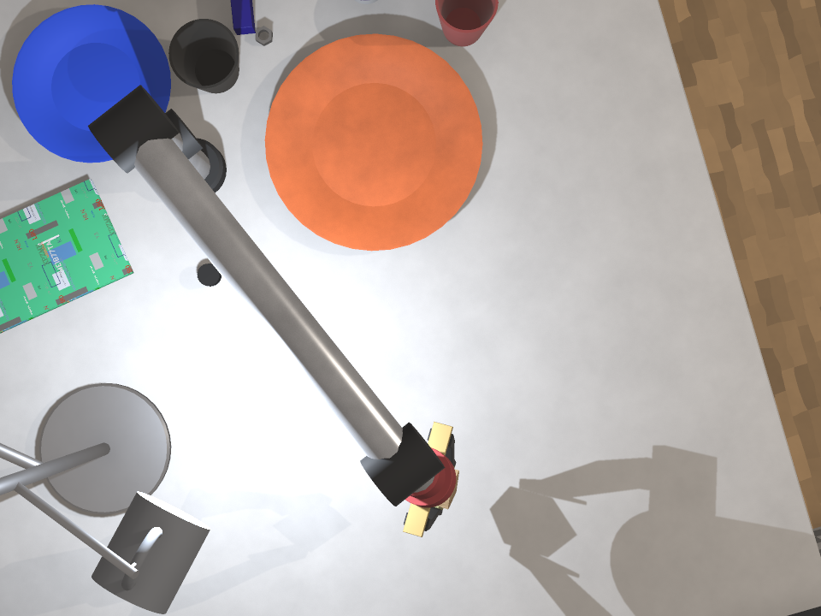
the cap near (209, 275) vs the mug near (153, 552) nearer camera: mug
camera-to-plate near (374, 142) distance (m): 1.46
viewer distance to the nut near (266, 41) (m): 1.45
